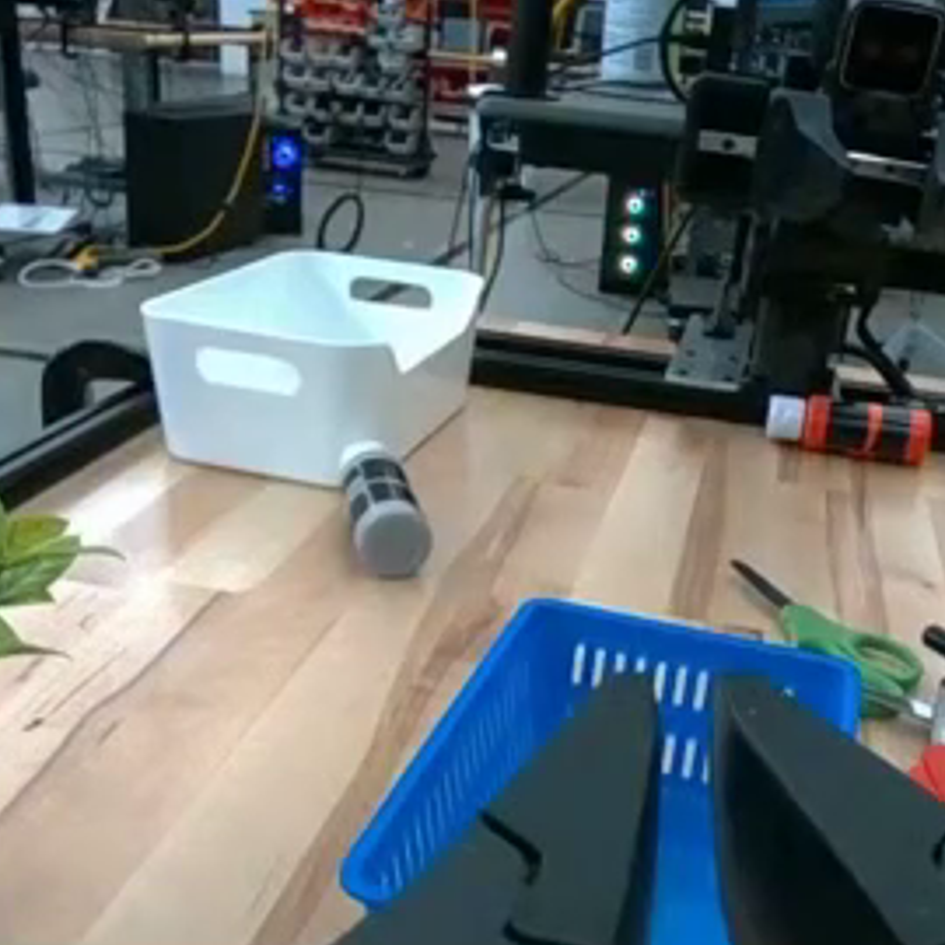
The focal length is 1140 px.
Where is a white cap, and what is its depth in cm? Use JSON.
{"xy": [789, 407], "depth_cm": 71.4}
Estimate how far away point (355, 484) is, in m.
0.54
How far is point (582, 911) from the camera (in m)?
0.06
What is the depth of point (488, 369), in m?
0.78
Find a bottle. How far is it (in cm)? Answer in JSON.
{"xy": [873, 432], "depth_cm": 70.7}
